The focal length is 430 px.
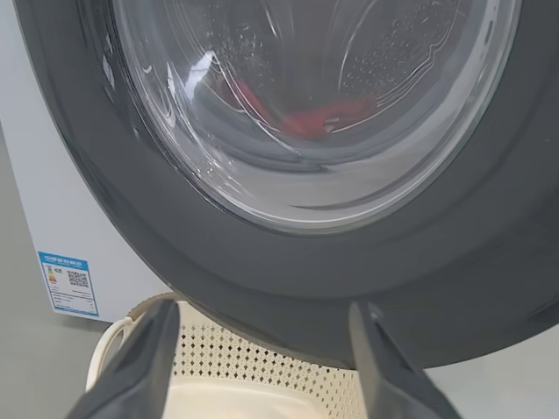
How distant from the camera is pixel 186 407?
518 millimetres

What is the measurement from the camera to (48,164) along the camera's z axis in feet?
1.476

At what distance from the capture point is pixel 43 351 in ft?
1.843

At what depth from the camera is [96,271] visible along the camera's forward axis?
1.748 feet

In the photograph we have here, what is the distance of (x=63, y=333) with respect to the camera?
1.922ft

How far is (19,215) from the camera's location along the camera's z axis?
778 millimetres

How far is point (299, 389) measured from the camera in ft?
1.774

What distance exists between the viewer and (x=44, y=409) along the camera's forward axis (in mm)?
496

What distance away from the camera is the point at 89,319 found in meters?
0.611
